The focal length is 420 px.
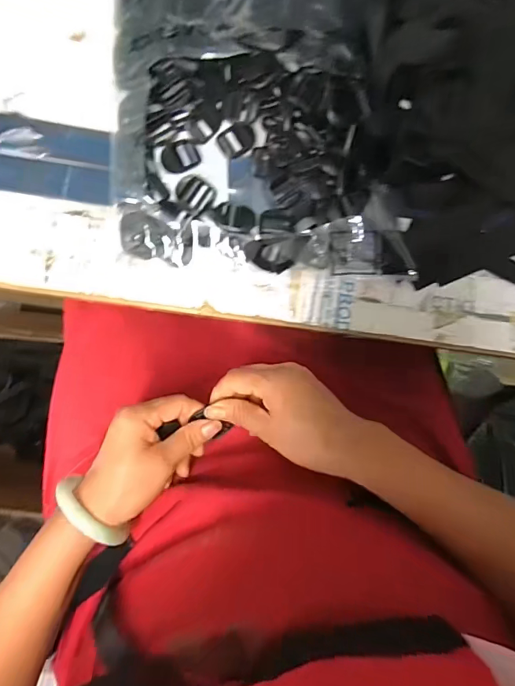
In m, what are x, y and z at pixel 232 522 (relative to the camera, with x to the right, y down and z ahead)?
(-0.020, 0.138, 0.338)

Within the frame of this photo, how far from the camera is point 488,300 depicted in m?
0.422

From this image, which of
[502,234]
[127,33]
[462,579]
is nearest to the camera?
[462,579]

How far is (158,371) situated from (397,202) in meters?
0.305

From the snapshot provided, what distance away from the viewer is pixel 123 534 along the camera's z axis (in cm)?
34.2

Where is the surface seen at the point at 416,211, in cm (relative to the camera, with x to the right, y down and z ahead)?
(15.5, -13.0, 40.6)

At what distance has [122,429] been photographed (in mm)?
334

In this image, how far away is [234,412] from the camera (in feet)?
1.159

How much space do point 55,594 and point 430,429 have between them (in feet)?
1.238

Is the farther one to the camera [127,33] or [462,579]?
[127,33]

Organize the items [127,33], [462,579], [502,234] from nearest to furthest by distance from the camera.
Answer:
[462,579] → [127,33] → [502,234]

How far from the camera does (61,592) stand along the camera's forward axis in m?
0.321

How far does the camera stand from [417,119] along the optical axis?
35.9cm

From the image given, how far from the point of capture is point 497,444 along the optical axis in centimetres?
80.1

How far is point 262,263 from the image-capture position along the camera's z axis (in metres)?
0.390

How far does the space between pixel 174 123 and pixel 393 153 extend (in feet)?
0.696

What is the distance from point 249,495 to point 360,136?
0.337 m

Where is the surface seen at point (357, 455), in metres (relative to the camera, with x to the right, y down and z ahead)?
(0.076, 0.084, 0.331)

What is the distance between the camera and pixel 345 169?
0.385m

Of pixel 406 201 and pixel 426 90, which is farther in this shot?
pixel 406 201

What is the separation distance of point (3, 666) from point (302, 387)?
28.5cm

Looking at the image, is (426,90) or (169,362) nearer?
(426,90)

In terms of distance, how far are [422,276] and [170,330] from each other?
270mm
